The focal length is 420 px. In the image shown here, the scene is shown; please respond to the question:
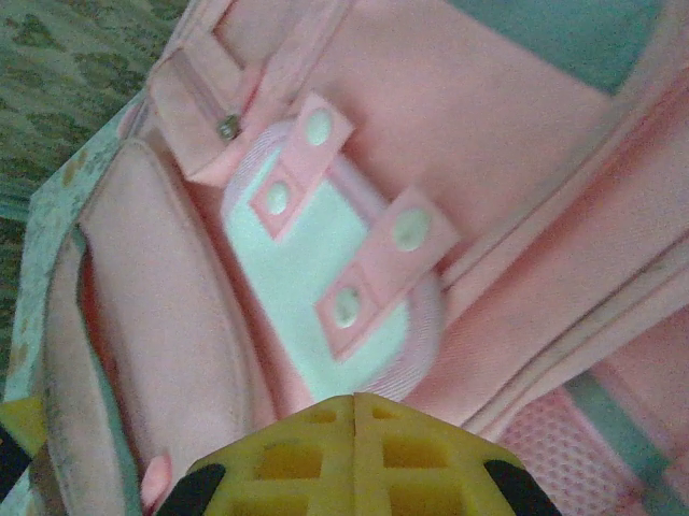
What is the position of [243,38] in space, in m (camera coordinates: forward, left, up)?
(0.221, 0.055, 0.116)

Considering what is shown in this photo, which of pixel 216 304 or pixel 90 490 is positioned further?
pixel 90 490

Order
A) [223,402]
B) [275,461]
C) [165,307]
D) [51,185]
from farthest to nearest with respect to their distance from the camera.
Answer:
[51,185] → [165,307] → [223,402] → [275,461]

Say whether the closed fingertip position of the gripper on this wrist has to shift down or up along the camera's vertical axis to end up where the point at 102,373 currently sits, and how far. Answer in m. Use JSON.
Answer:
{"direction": "down", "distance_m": 0.028}

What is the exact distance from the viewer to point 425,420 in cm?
7.6

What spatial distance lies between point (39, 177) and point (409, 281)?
73.8 centimetres

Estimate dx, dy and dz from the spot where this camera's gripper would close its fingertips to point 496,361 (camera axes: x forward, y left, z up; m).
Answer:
(0.022, -0.040, 0.007)

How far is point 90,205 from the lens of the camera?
28.0 centimetres

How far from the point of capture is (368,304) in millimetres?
136

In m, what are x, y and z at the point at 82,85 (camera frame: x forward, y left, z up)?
(0.482, 0.308, 0.200)

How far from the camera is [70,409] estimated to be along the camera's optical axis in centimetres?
23.0

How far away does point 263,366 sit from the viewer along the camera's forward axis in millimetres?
170

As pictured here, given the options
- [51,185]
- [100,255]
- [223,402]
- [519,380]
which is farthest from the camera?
[51,185]

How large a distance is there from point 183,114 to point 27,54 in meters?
0.354

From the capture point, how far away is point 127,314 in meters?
0.230

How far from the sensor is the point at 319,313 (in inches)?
5.88

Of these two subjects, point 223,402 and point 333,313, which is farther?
point 223,402

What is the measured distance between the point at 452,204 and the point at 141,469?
0.628 ft

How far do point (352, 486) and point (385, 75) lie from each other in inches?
5.45

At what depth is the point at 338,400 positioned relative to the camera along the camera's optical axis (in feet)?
0.282

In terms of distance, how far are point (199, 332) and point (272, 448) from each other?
126 millimetres

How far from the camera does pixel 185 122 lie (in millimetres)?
222

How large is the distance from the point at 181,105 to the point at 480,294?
19.3 centimetres

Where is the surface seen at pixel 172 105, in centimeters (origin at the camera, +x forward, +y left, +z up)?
(23.2, 9.7, 8.4)

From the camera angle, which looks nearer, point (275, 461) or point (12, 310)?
point (275, 461)

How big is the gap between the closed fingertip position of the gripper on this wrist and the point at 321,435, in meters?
0.022

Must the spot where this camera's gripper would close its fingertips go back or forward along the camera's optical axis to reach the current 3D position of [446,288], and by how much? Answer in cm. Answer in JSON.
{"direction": "forward", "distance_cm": 3.1}
